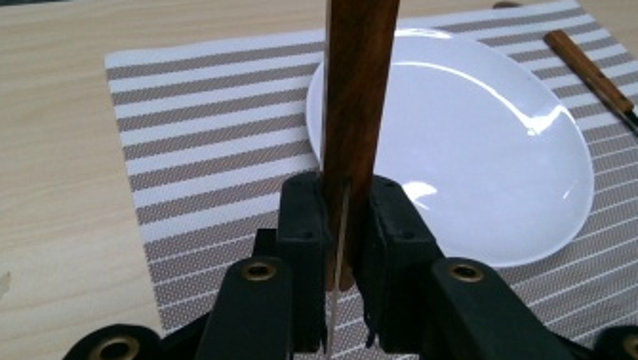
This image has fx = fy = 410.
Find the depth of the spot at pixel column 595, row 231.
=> Roughly 28.1 cm from the viewpoint.
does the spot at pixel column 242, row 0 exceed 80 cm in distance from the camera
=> No.
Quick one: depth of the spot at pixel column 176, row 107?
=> 27.5 cm or so.
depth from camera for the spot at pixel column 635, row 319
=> The depth is 25.2 cm.
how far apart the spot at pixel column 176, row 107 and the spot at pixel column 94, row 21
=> It's about 10.5 cm.
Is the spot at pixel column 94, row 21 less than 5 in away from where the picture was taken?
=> No.
